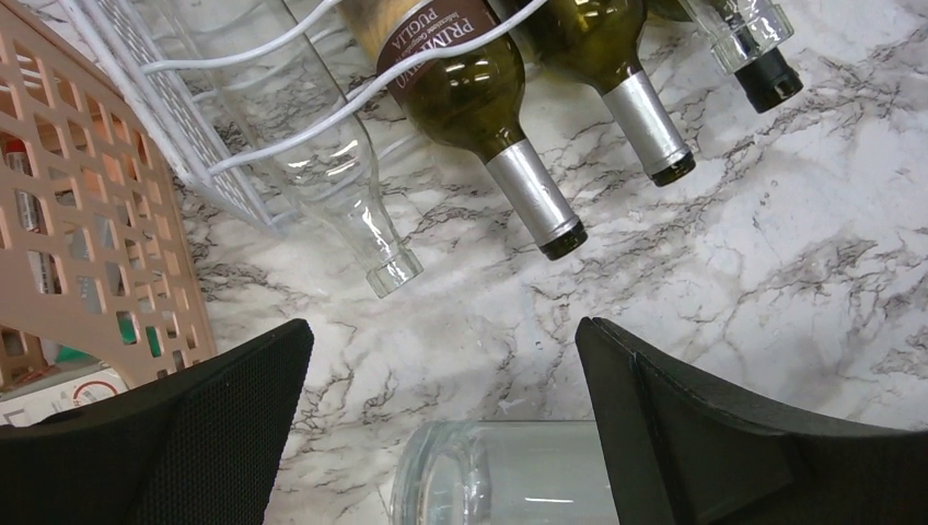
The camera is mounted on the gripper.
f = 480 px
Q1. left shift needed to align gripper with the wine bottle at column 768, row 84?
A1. nope

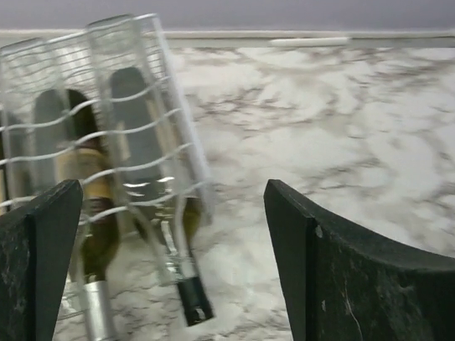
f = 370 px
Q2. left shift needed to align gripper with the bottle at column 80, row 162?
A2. yep

